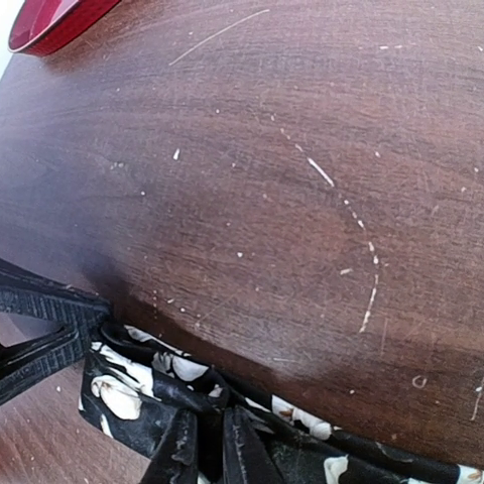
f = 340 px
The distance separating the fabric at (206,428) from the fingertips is 0.009 m.
